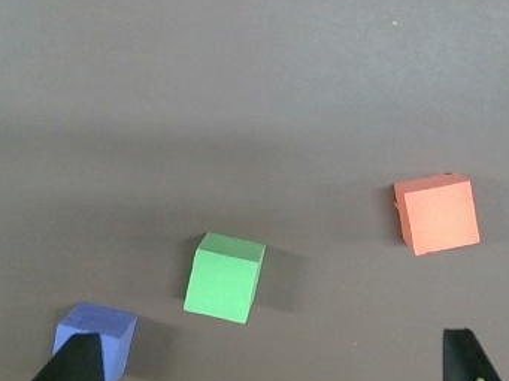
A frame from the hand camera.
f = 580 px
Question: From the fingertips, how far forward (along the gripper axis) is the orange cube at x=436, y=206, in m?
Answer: 0.351 m

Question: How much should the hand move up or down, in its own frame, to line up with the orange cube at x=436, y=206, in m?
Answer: 0.052 m down

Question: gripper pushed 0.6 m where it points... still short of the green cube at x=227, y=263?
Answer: No

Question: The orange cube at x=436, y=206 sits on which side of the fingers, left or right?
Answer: Right

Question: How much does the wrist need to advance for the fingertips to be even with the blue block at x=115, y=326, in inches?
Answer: 14.7 in

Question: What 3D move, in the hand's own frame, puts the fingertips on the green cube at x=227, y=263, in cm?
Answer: 6.3 cm to the left, 10.5 cm down, 35.3 cm forward

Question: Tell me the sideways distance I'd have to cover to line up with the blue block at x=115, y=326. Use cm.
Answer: 17.5 cm to the left

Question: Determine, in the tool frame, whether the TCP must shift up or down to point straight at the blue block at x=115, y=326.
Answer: Down

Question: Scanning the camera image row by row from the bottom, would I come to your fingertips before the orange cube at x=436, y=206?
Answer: Yes

